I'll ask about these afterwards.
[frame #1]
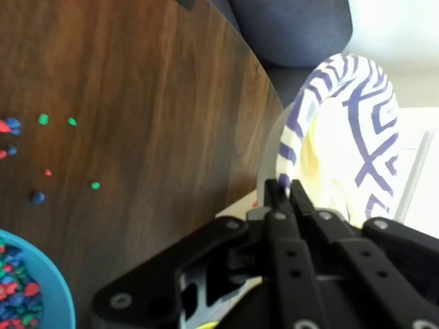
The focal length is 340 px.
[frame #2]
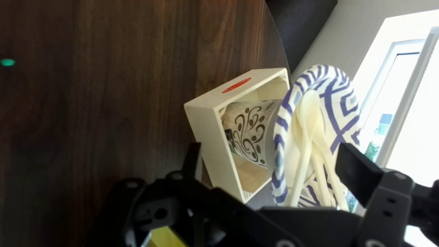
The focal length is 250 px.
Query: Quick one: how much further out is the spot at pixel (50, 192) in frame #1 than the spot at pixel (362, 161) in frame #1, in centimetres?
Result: 5.8 cm
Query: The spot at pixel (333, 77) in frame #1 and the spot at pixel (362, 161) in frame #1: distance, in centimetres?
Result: 6.8 cm
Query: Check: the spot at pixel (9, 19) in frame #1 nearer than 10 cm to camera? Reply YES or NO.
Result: NO
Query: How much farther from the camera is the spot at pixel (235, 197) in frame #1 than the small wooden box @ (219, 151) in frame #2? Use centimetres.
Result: 15.1 cm
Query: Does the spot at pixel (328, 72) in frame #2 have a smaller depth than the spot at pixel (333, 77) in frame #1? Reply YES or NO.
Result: NO
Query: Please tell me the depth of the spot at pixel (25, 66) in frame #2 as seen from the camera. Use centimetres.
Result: 21.2 cm
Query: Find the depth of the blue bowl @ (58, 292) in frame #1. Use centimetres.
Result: 25.3 cm
